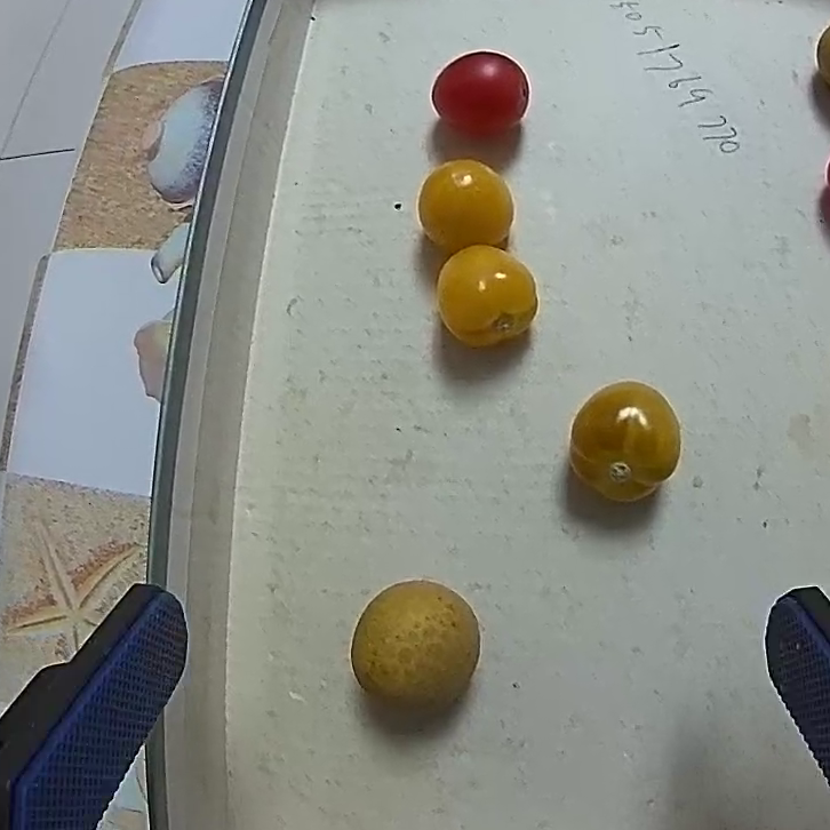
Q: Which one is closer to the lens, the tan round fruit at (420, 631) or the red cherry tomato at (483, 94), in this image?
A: the tan round fruit
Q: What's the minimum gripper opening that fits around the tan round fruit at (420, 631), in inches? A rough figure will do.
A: 1 in
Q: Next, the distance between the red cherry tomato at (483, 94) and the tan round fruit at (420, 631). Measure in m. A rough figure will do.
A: 0.12 m
